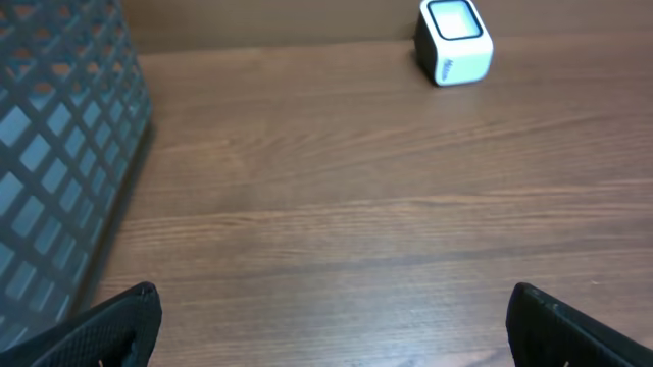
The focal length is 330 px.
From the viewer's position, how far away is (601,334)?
64 mm

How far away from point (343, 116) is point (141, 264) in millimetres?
309

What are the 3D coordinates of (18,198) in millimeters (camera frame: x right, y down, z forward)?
(-196, 9, 208)

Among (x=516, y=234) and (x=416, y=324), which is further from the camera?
(x=516, y=234)

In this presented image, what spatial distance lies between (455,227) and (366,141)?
160 mm

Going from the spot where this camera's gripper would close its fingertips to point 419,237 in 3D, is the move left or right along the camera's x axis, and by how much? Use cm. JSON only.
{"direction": "right", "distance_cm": 9.6}

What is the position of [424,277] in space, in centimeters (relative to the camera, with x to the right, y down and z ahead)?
(9.2, 8.9, 31.4)

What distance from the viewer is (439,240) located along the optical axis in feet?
1.117

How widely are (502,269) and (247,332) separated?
245 mm

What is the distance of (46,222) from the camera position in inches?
9.14

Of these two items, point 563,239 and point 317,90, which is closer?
point 563,239

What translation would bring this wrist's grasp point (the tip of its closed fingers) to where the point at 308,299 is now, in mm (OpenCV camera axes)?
(-17, 71, 206)

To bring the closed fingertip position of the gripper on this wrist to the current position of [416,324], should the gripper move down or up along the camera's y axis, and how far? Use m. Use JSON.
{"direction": "down", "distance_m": 0.088}

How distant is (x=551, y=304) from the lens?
7.4cm

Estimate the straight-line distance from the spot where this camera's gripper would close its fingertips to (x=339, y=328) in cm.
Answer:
21.0

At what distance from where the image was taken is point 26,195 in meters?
0.213

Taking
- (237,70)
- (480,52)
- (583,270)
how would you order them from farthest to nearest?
(237,70)
(480,52)
(583,270)

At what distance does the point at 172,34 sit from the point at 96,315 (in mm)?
639

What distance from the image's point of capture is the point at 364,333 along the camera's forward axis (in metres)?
0.282

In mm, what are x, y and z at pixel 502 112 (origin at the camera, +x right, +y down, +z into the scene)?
(251, -103, 476)

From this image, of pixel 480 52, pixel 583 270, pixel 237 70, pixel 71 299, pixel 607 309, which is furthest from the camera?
pixel 237 70

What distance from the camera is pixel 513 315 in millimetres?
86

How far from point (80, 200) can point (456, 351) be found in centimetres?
33.4

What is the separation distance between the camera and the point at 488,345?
0.275 metres

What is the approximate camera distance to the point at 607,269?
318mm

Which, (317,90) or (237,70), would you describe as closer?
(317,90)

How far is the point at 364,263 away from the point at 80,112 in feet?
0.921
